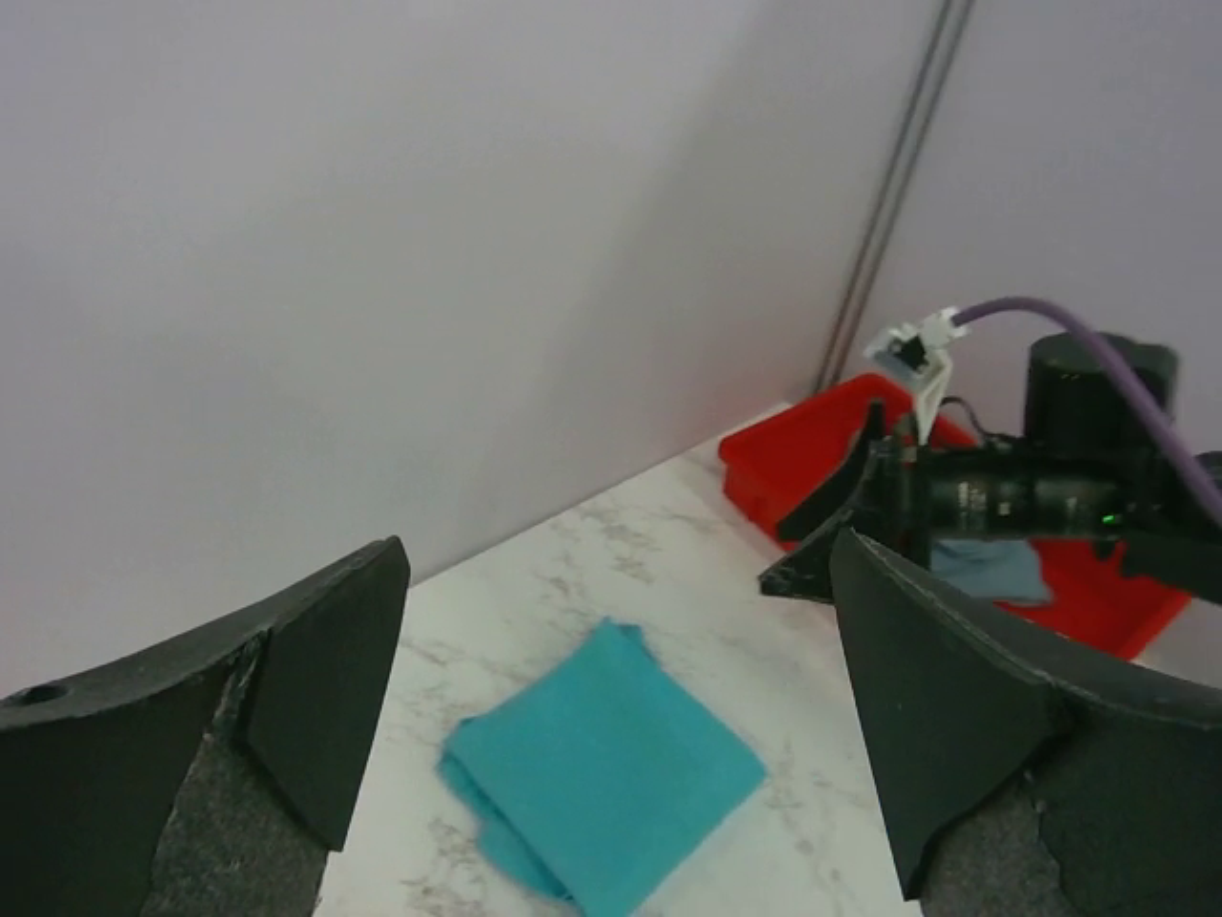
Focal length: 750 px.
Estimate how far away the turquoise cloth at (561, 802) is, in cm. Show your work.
Real size ≈ 21.1 cm
Opposite edges: (495, 864), (685, 689)
Apparent size = √((685 − 495)² + (864 − 689)²) = 258 px
Depth = focal length × real size ÷ apparent size = 750 × 21.1 ÷ 258 = 61.3 cm
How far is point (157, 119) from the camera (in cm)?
40.5
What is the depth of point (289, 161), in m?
0.461
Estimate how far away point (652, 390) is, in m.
0.842
